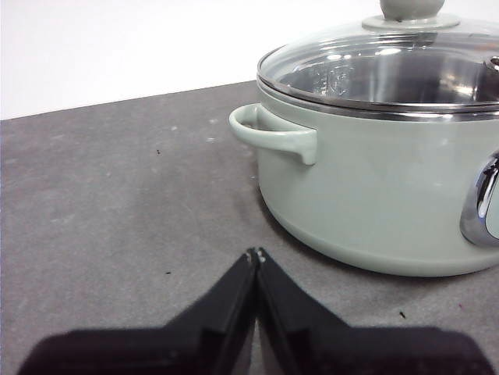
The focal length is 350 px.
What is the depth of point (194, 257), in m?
0.310
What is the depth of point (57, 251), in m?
0.331
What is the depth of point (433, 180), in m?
0.202
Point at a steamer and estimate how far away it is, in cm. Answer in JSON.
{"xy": [374, 187], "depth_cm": 21.4}
